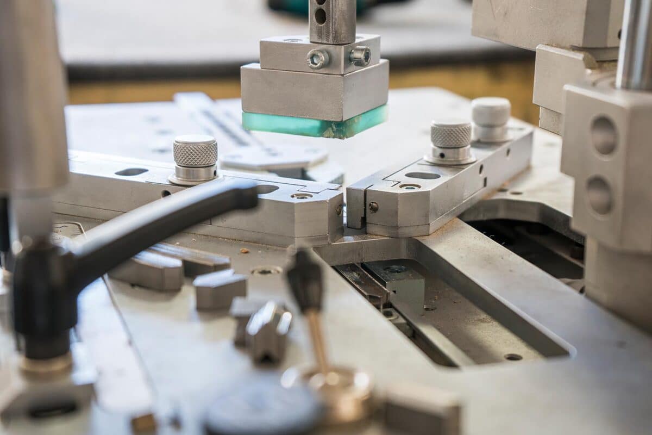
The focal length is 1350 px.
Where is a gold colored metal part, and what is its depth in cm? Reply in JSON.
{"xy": [337, 392], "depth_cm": 40.7}
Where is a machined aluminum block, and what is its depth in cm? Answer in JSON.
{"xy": [313, 92], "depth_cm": 54.8}
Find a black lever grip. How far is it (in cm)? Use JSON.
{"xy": [100, 255], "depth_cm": 42.5}
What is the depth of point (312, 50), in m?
0.543
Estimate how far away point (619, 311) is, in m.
0.471
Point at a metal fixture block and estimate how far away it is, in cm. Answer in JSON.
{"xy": [253, 225], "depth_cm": 53.9}
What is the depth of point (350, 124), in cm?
55.8
